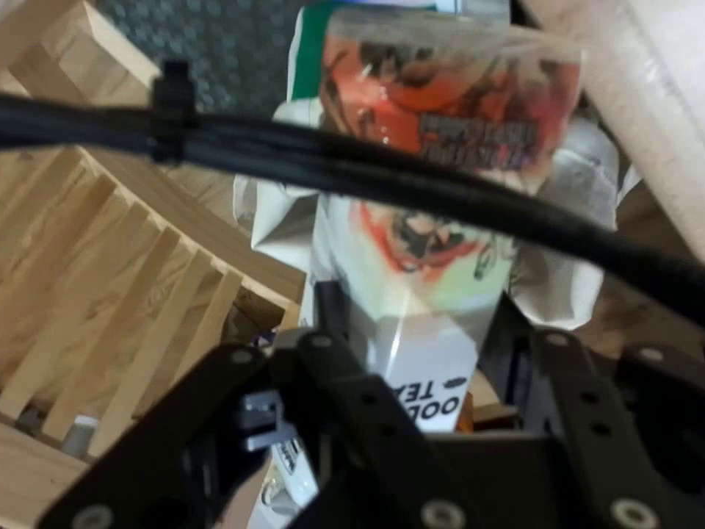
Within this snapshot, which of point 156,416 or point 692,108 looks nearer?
point 156,416

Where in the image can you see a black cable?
(294, 157)

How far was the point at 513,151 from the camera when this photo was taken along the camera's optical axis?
0.417 ft

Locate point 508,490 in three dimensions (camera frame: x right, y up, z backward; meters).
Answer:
(0.025, -0.036, -0.087)

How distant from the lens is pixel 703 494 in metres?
0.12

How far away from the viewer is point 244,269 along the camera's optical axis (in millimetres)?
741

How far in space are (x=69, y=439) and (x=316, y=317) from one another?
429mm

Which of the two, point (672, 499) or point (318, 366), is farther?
point (318, 366)

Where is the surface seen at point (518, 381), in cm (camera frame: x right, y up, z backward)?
(4.5, -3.2, -15.1)

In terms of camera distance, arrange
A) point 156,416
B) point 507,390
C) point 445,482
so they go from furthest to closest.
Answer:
point 507,390 → point 156,416 → point 445,482

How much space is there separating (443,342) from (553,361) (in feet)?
0.12

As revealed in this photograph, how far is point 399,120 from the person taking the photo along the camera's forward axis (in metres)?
0.12

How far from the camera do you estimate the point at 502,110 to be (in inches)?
4.83

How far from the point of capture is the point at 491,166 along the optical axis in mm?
127

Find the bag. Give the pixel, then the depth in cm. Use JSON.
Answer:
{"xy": [283, 220], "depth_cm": 43.8}

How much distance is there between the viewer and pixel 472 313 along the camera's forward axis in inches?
6.01

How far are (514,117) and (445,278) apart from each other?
4.4cm

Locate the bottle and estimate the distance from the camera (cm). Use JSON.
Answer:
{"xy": [427, 256], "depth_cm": 14.0}

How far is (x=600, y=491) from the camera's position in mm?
78

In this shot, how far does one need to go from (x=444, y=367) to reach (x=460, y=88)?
8.0 cm
